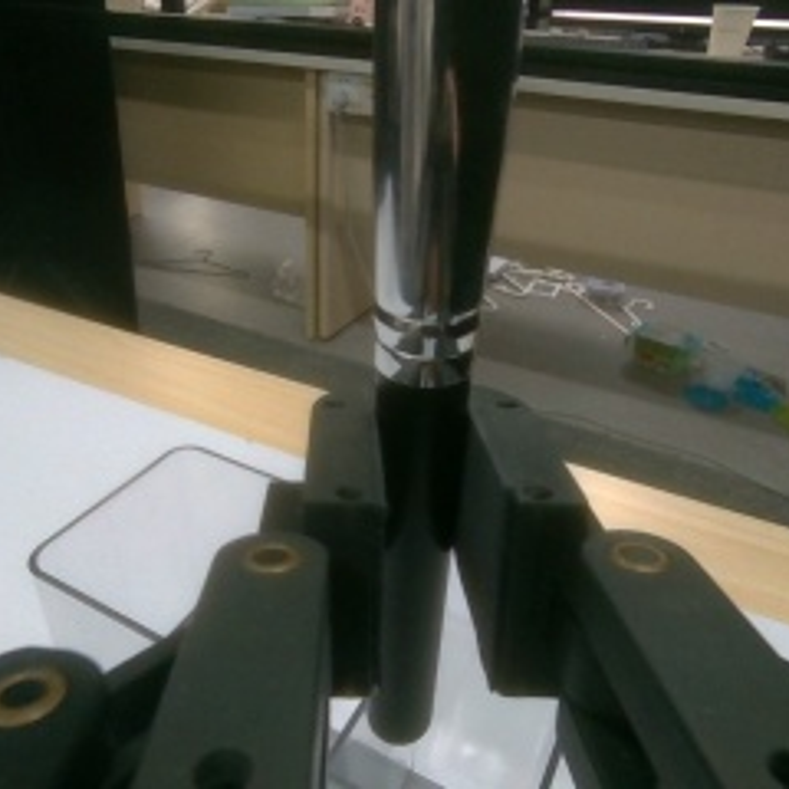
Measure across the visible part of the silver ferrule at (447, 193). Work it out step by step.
Real size ≈ 1.0 cm
Endpoints: (376, 193), (494, 193)
Size in pixels = 494 - 376 = 118 px
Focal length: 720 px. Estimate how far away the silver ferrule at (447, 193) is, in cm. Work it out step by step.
Distance = focal length * real size / size in pixels = 720 * 1.0 / 118 = 6.1 cm
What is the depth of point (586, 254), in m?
1.48
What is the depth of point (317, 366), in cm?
181.7
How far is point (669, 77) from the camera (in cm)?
115.2
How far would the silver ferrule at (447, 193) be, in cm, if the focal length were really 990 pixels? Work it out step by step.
Distance = focal length * real size / size in pixels = 990 * 1.0 / 118 = 8.4 cm
